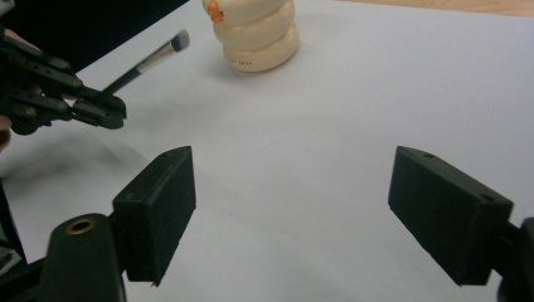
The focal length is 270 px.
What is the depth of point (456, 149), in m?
0.214
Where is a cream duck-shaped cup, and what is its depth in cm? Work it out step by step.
Position in the image: (255, 27)
Opposite edges: (215, 35), (299, 35)
Apparent span = 299 - 215 = 84 px
Real span: about 10.1 cm
Depth = focal length * real span / apparent span = 270 * 10.1 / 84 = 32.5 cm
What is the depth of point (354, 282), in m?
0.175
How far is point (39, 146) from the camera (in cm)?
36.6
